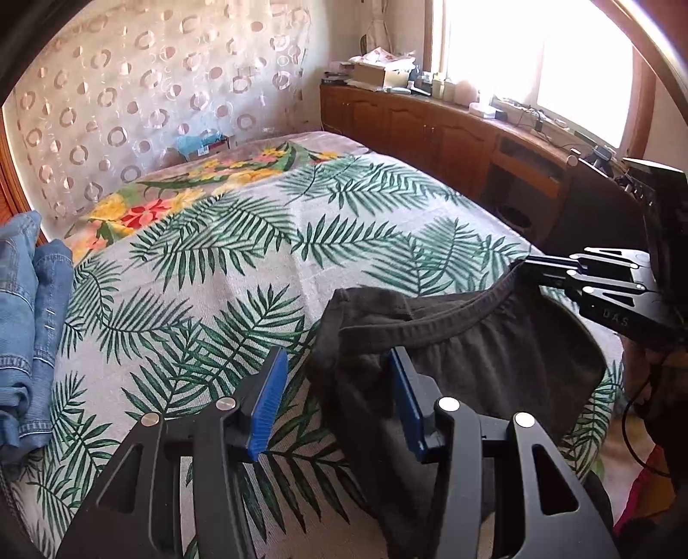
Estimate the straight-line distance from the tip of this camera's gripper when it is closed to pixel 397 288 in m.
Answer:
0.08

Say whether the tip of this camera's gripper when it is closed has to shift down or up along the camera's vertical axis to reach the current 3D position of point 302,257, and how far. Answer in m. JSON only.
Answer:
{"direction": "up", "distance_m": 0.061}

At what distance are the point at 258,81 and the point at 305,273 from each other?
1740mm

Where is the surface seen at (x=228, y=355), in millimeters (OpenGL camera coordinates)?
(-68, -40, -152)

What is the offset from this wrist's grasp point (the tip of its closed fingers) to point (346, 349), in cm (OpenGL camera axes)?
(0.4, 0.5, -0.1)

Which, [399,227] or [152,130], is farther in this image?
[152,130]

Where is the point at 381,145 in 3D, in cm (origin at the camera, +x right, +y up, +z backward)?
(25.2, 83.7, -136.9)

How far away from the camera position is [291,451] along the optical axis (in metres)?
0.12

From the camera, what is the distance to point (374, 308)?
149 mm

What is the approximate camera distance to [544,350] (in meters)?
0.14

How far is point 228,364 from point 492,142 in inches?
47.47

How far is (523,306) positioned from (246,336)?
0.19 meters

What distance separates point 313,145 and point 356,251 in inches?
37.26

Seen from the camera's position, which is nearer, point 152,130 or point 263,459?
point 263,459

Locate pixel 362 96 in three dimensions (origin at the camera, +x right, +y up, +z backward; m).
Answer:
(0.146, 1.151, -1.276)

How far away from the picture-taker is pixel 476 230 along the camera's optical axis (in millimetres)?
236

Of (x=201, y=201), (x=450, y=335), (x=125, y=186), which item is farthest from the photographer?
(x=125, y=186)

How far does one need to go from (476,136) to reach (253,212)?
3.634 feet

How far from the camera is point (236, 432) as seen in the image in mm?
68

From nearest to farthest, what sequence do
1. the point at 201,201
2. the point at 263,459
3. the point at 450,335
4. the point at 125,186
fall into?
the point at 263,459 → the point at 450,335 → the point at 201,201 → the point at 125,186

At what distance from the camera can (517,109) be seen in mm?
875

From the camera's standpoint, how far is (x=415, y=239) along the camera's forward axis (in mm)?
225

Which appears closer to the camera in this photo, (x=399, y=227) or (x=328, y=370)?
(x=328, y=370)

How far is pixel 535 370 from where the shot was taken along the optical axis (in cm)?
13.0

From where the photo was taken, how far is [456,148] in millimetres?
1016

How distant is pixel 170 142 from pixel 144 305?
5.373 feet

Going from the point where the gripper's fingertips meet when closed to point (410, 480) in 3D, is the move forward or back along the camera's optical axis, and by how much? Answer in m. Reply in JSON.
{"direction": "back", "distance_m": 0.035}
